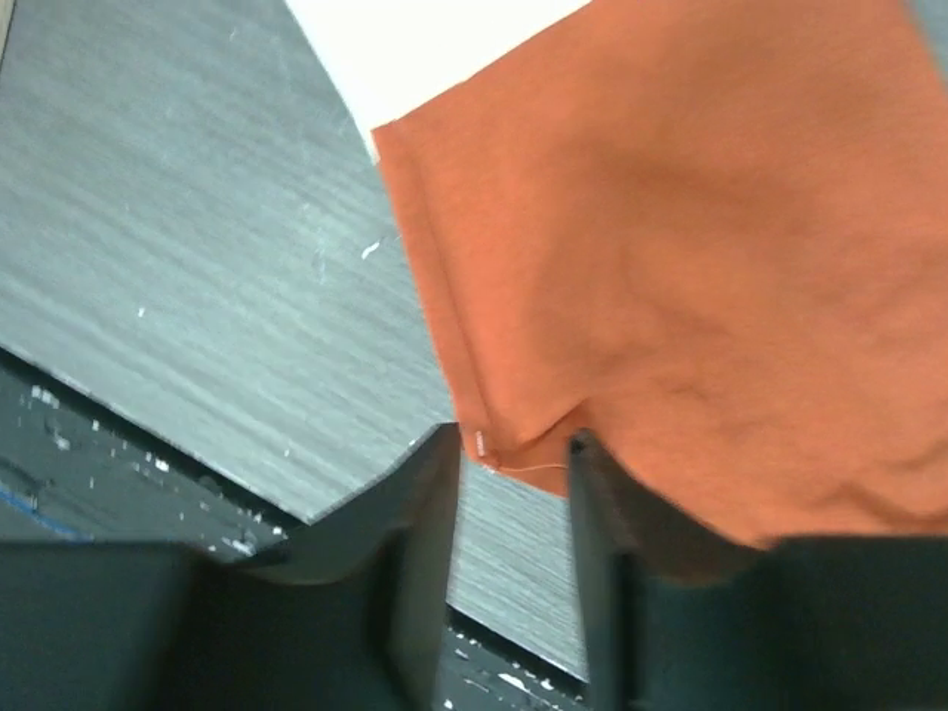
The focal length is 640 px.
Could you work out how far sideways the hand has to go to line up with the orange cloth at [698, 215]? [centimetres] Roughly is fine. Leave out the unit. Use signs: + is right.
6
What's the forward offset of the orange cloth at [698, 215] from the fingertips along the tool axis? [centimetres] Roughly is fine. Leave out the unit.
7
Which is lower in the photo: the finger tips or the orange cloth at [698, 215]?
the finger tips
